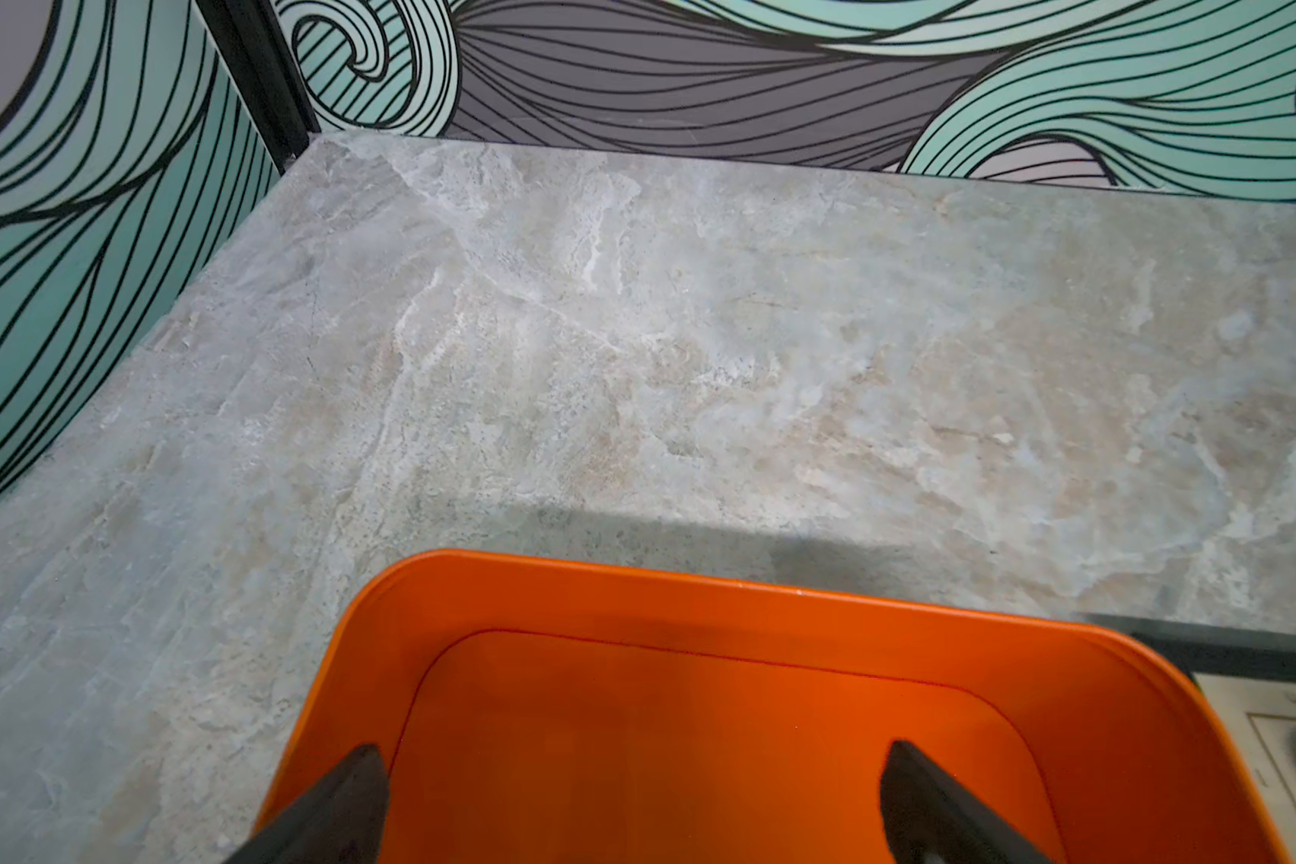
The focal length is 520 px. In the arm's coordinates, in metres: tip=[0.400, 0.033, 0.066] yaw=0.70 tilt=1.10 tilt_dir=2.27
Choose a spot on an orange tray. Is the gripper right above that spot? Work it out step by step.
Orange tray: pixel (635, 734)
Going straight down, the gripper lands at: (626, 803)
Offset right in the image ≈ 0.002 m
Offset up in the image ≈ 0.017 m
Image right, in the arm's axes = (cos(yaw), sin(yaw)) = (cos(0.70), sin(0.70)) = (0.765, 0.644)
Image up, in the arm's axes = (-sin(yaw), cos(yaw)) = (-0.644, 0.765)
Move = offset right × image right + offset up × image up = 0.002 × (0.765, 0.644) + 0.017 × (-0.644, 0.765) = (-0.009, 0.014) m
Target = tip + move = (0.400, 0.033) + (-0.009, 0.014) = (0.391, 0.047) m
Distance to move = √((-0.009)² + 0.014²) = 0.017 m
Lined up (within 0.02 m)? 0.017 < 0.02, so yes
